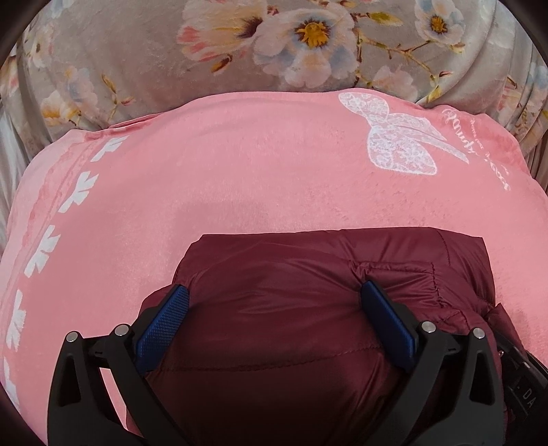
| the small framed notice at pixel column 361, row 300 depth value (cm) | Not visible |
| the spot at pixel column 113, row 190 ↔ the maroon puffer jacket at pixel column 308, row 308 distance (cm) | 32.3 |
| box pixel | No box in this image |
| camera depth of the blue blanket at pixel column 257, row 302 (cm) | No blue blanket in view |
